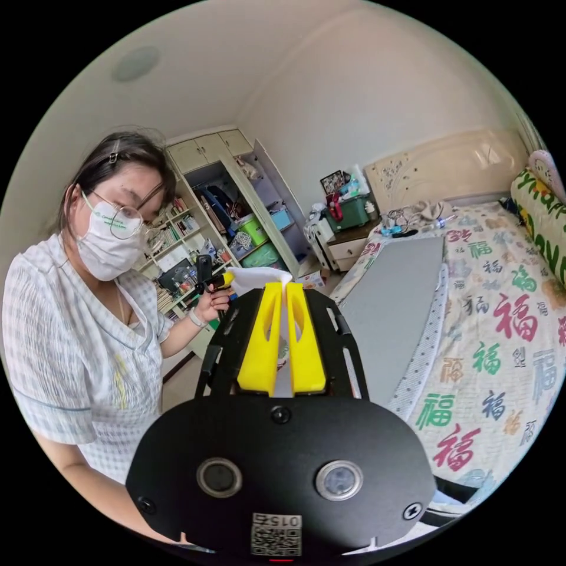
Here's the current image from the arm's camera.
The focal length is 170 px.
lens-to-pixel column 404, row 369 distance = 42cm
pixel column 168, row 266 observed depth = 202cm
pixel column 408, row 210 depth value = 118cm
